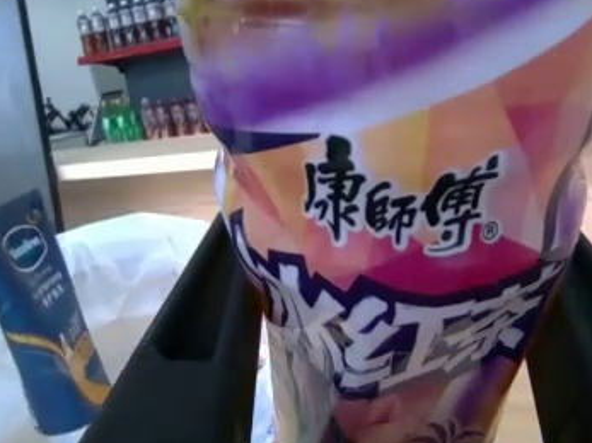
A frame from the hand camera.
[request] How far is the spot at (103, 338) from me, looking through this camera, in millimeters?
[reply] ~496 mm
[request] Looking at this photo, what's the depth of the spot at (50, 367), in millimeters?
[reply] ~438 mm
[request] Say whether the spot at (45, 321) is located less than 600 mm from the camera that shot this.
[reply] Yes
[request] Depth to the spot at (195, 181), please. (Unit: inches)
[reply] ~26.4 in
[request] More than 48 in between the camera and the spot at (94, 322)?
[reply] No
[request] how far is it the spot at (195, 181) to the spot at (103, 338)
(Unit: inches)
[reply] ~9.2 in
